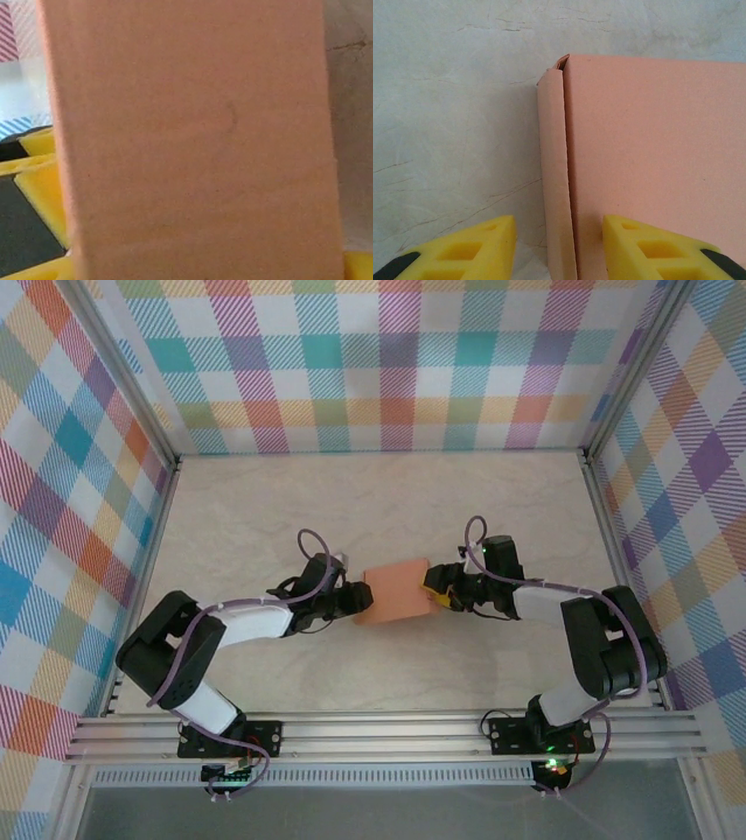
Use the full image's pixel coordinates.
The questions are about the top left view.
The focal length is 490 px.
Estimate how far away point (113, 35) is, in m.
0.072
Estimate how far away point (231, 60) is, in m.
0.075
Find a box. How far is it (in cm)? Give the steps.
Location: (190, 117)
Endpoints: (60, 167), (332, 142)
Size in the image = √((332 − 60)² + (167 − 142)²) = 273 px
Physical size ≈ 4.3 cm
Depth = focal length × physical size ÷ size in the image = 490 × 4.3 ÷ 273 = 7.7 cm
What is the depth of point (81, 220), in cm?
7.5
